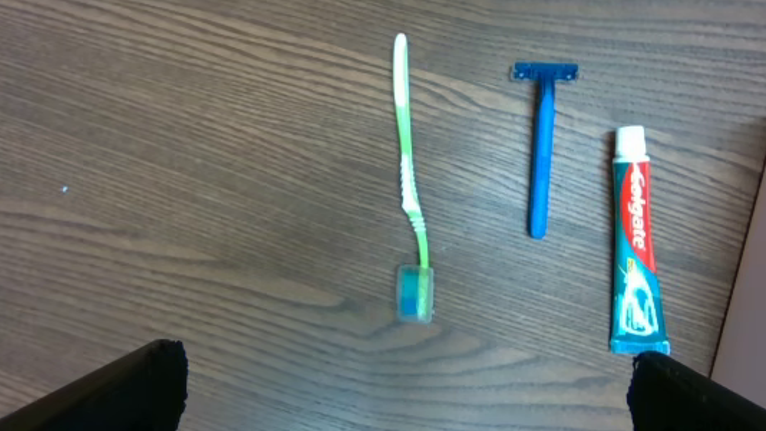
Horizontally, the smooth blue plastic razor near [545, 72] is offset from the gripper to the right.
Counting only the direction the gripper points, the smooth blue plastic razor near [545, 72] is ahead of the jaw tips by 23.5 centimetres.
